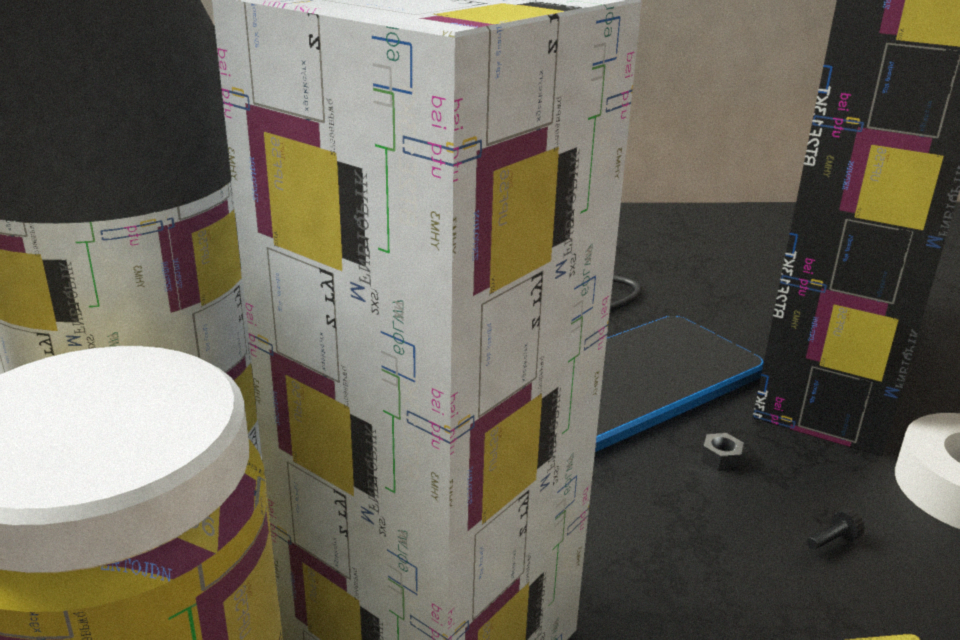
* **distance from camera to the nut located at (722, 452):** 15.0 inches
* **pixel (52, 162) camera depth:** 8.4 inches
* **pixel (948, 623) depth (from camera):** 12.2 inches
